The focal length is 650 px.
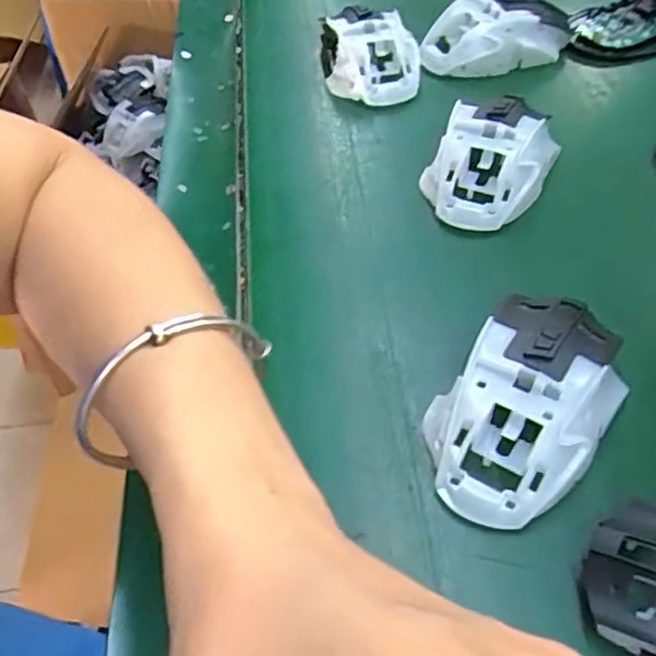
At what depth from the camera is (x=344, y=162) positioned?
417mm

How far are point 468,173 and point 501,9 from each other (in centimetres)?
16.1

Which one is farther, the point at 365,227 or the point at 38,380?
the point at 38,380

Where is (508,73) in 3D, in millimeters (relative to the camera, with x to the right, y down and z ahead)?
(129, -182, 466)

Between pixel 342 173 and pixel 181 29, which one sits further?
pixel 181 29

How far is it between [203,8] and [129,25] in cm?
44.5

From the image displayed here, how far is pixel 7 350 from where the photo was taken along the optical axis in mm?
1207

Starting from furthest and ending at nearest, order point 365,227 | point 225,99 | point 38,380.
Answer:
point 38,380 > point 225,99 > point 365,227

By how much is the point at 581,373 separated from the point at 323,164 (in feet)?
0.71

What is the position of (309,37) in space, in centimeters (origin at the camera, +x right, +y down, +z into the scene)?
(-1.5, -23.2, 52.1)

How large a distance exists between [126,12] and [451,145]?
739 millimetres

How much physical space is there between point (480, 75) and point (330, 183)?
15.4 cm

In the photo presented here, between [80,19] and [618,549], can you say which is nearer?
[618,549]

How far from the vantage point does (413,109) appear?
1.441ft

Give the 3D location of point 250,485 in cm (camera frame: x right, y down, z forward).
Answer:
(-1.9, 3.9, 16.1)

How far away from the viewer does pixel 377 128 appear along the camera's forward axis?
43.4cm

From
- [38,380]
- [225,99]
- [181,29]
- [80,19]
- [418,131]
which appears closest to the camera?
[418,131]

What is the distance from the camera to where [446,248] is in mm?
373

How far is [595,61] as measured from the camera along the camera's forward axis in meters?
0.47

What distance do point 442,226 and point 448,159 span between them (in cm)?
3.8

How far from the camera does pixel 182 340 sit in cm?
19.9

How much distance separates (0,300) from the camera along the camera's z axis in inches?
10.56

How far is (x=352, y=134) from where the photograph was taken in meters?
0.43
